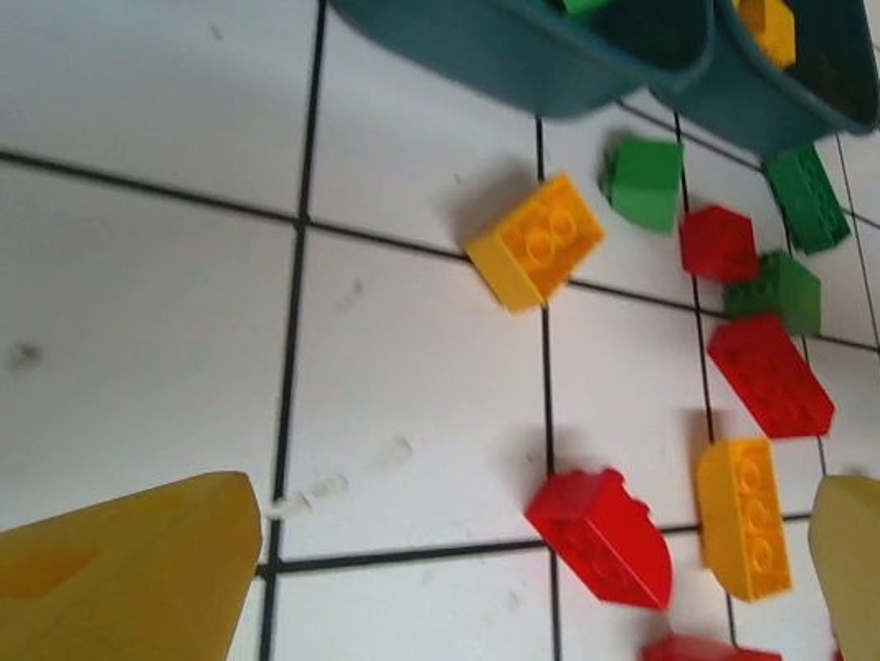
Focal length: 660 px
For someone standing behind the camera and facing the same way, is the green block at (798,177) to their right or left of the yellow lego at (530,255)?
right
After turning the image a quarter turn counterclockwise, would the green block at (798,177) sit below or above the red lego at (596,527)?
above
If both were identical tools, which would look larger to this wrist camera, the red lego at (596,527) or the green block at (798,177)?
the red lego
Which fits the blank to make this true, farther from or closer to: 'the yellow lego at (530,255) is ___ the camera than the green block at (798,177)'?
closer to
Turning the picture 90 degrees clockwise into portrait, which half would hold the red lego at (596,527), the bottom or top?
bottom
